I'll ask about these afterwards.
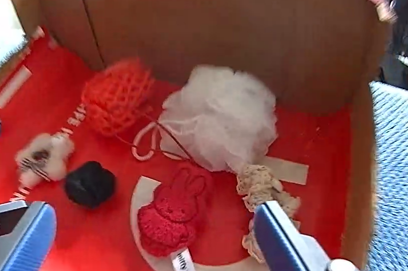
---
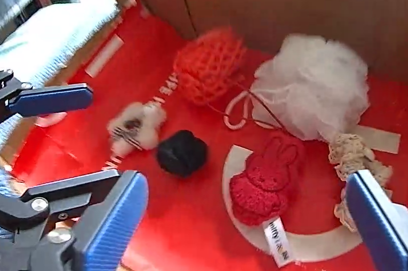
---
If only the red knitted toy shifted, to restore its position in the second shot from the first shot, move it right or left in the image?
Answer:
right
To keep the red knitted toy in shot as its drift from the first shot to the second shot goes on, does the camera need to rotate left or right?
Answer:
right
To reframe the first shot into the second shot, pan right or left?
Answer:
left
